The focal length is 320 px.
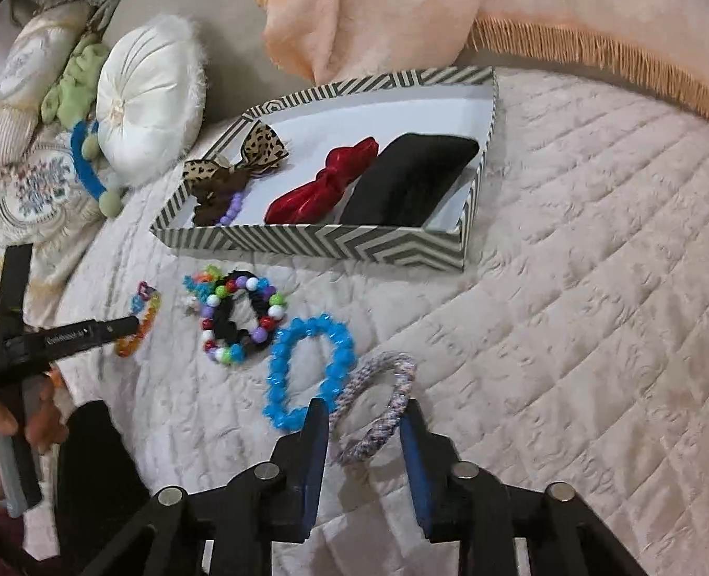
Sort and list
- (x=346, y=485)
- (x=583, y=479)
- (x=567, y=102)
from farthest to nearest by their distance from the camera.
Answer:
(x=567, y=102) > (x=346, y=485) > (x=583, y=479)

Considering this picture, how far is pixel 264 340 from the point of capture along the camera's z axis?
189 millimetres

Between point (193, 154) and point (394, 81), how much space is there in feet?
1.310

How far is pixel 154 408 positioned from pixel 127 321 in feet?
0.323

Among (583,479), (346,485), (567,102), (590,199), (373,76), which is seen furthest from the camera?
(373,76)

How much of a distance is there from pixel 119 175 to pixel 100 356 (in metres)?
0.509

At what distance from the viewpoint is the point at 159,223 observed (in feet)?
1.036

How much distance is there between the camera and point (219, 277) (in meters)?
0.249

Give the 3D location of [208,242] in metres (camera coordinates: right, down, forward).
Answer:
(-0.131, -0.044, 0.270)

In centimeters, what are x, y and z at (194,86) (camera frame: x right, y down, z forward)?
(-27.6, -36.4, 43.5)

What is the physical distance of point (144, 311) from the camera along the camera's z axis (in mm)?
280

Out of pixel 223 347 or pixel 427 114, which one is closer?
pixel 223 347

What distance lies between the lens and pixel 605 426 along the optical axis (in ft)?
0.338

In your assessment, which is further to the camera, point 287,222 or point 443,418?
point 287,222

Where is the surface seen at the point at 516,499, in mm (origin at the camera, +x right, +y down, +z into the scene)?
(40, 50, 59)

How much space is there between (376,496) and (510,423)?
2.76 inches

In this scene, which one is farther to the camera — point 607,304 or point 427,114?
point 427,114

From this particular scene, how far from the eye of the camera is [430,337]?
162mm

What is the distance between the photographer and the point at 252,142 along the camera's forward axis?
0.290 metres

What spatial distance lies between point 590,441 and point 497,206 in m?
0.151

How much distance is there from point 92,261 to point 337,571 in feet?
2.295

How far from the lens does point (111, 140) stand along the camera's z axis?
1.675ft

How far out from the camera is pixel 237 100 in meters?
0.564
